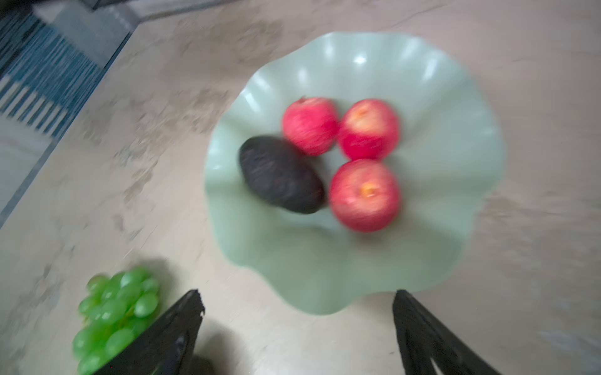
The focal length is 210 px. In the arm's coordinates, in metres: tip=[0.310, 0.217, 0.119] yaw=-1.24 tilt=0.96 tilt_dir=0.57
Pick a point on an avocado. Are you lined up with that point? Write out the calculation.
Avocado: at (280, 177)
Where the gripper would land if lowered vertically: (317, 302)
Gap right in the image ≈ -0.028 m
Gap up in the image ≈ 0.088 m
Image right, in the arm's axes = (cos(yaw), sin(yaw)) = (cos(-1.24), sin(-1.24)) = (0.325, -0.946)
Image up, in the arm's axes = (-sin(yaw), cos(yaw)) = (0.946, 0.325)
Move = gap right × image right + gap up × image up = -0.028 × (0.325, -0.946) + 0.088 × (0.946, 0.325) = (0.074, 0.055) m
Goal = tip + move = (0.310, 0.217) + (0.074, 0.055) = (0.384, 0.272) m
Length of the move = √(0.074² + 0.055²) = 0.092 m
Lined up (within 0.02 m)? 0.092 ≥ 0.02, so no
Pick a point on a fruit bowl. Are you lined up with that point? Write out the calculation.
Fruit bowl: at (324, 264)
Where the gripper would land if lowered vertically: (317, 302)
Gap right in the image ≈ 0.001 m
Gap up in the image ≈ 0.024 m
Image right, in the arm's axes = (cos(yaw), sin(yaw)) = (cos(-1.24), sin(-1.24)) = (0.325, -0.946)
Image up, in the arm's axes = (-sin(yaw), cos(yaw)) = (0.946, 0.325)
Move = gap right × image right + gap up × image up = 0.001 × (0.325, -0.946) + 0.024 × (0.946, 0.325) = (0.023, 0.007) m
Goal = tip + move = (0.310, 0.217) + (0.023, 0.007) = (0.333, 0.224) m
Length of the move = √(0.023² + 0.007²) = 0.024 m
Lined up (within 0.02 m)? 0.024 ≥ 0.02, so no
